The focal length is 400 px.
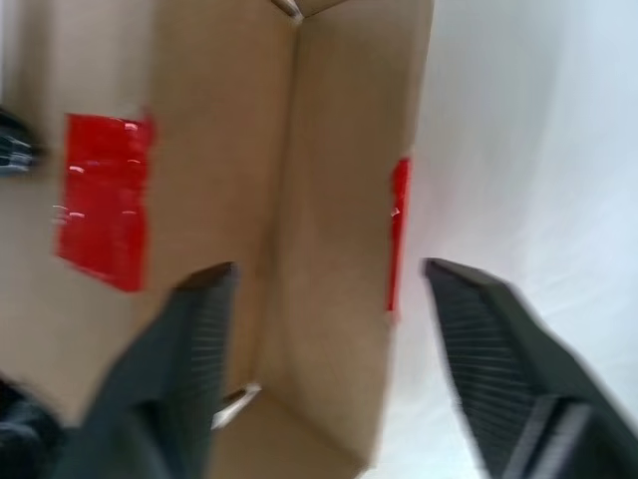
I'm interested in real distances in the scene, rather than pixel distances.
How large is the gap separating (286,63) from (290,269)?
0.083 metres

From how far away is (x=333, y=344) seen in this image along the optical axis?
0.152 m

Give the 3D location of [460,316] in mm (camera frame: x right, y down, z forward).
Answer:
(31, 16, 83)

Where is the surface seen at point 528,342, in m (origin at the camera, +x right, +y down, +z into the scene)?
(0.036, 0.017, 0.065)

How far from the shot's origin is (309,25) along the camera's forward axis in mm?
156

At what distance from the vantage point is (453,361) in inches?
3.41

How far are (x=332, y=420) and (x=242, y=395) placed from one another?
4.0 cm

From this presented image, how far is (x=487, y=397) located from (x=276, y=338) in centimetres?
10.9

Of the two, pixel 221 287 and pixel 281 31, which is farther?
pixel 281 31

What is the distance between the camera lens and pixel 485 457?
0.072m

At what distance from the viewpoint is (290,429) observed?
0.516 ft

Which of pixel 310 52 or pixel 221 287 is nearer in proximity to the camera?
pixel 221 287

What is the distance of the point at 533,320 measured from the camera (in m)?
0.070

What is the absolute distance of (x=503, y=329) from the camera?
0.068 meters

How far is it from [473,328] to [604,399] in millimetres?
23

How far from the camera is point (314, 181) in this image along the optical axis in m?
0.154

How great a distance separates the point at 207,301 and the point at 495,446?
5.8 centimetres

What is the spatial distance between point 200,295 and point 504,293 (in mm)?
59

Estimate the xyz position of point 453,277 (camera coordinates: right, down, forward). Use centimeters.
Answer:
(3.1, 0.9, 8.6)

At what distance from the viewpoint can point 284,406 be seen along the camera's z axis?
0.166 m

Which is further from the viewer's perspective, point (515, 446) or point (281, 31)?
point (281, 31)
